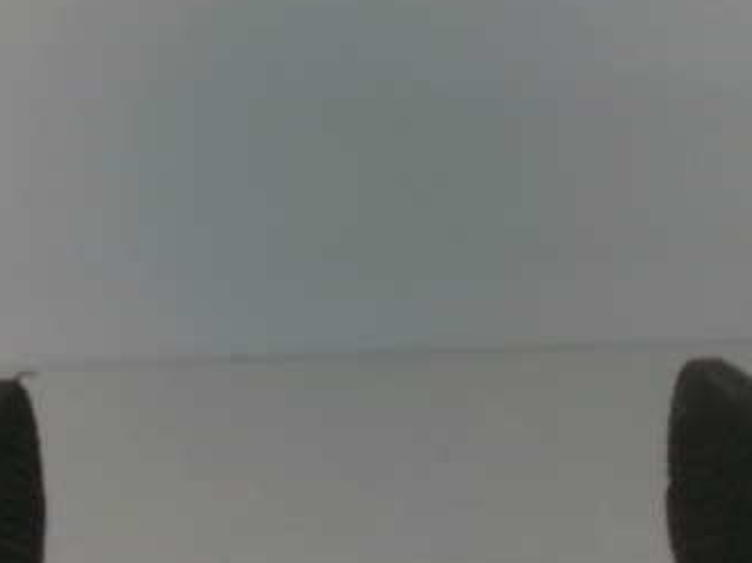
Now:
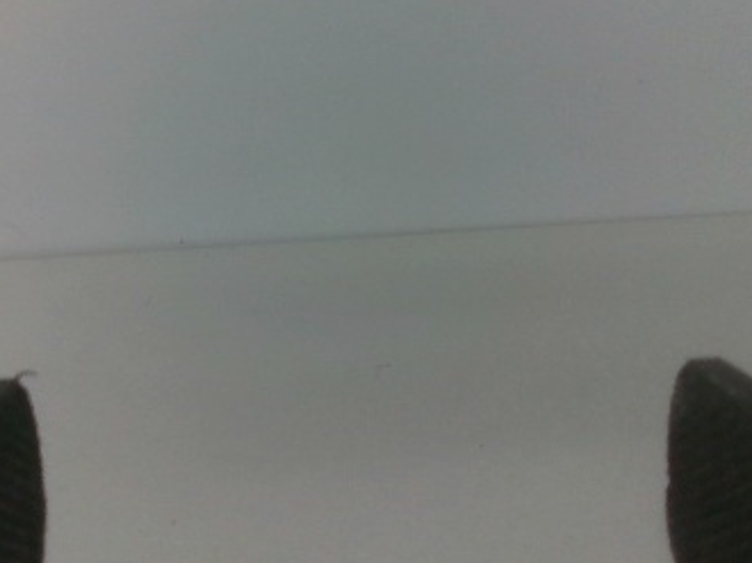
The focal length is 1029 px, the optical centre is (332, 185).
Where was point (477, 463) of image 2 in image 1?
[556, 528]
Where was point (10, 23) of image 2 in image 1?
[89, 103]
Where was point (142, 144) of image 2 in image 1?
[203, 237]
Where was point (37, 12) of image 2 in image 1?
[115, 91]
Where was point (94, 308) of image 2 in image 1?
[141, 405]
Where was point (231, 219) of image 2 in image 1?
[287, 329]
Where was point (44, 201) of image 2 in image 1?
[100, 300]
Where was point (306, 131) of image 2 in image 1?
[366, 226]
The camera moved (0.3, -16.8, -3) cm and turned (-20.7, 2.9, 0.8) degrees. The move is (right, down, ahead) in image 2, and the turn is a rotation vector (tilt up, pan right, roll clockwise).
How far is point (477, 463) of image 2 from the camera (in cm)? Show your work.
In image 1: (556, 528)
Lens distortion: small
Without the rotation = (556, 528) rotated by (20.7, -2.9, -0.8) degrees = (494, 140)
Disparity in y = 140 - 463 = -323 px
Pixels from centre = 140 - 185 = -45 px
Depth = (focal length · move down - pixels from centre · move ahead) / disparity = (1029 · (-16.8) - (-45) · (-3)) / (-323) = (-17287.2 - 135) / (-323) = -17422.2 / (-323) = 53.9 cm
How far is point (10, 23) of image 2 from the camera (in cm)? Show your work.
In image 1: (89, 103)
Lens distortion: small
Without the rotation = (89, 103) rotated by (20.7, -2.9, -0.8) degrees = (1, -300)
Disparity in y = -300 - 23 = -323 px
Pixels from centre = -300 - 185 = -485 px
Depth = (focal length · move down - pixels from centre · move ahead) / disparity = (1029 · (-16.8) - (-485) · (-3)) / (-323) = (-17287.2 - 1455) / (-323) = -18742.2 / (-323) = 58.0 cm
